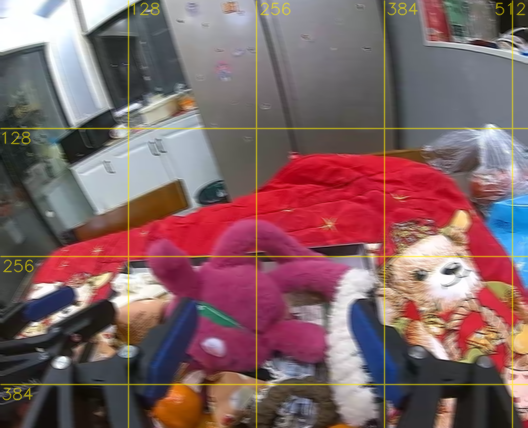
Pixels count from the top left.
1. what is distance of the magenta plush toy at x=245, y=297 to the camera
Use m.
I'd say 0.174 meters.
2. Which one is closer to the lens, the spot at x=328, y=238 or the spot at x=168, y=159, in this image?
the spot at x=328, y=238
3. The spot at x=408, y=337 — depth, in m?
It's about 0.178 meters away.
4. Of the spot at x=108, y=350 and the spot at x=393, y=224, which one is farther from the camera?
It would be the spot at x=393, y=224.
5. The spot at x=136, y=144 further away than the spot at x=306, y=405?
yes
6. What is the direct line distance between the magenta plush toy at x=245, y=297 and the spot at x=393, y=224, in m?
~0.205 meters
